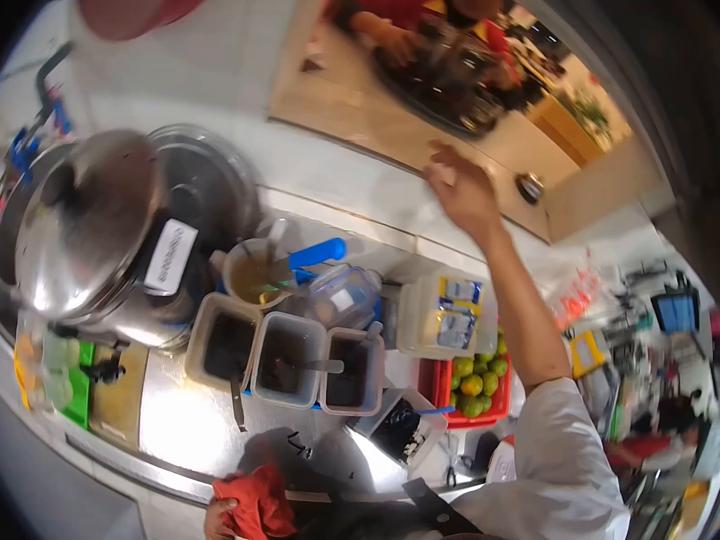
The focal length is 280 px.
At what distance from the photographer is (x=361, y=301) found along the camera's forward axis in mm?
616

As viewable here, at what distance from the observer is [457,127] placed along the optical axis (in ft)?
1.643

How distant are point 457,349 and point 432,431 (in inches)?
8.01

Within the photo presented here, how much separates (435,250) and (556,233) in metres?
0.282

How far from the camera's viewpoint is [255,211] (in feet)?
1.588

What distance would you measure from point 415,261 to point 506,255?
0.879 feet

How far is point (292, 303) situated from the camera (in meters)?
0.576

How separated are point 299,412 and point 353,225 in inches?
16.04

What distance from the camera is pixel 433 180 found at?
34.6cm

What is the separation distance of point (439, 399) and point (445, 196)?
0.493 m

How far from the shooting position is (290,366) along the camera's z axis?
1.670 feet

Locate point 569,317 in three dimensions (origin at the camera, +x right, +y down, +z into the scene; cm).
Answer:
(50.7, 11.6, 52.6)

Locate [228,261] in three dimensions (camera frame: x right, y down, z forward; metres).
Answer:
(-0.217, -0.014, 0.420)

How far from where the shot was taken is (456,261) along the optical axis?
1.969 ft

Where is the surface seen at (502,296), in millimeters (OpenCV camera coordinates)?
(188, 35, 331)

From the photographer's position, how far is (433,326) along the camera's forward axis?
0.438 meters

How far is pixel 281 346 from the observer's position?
52.8cm
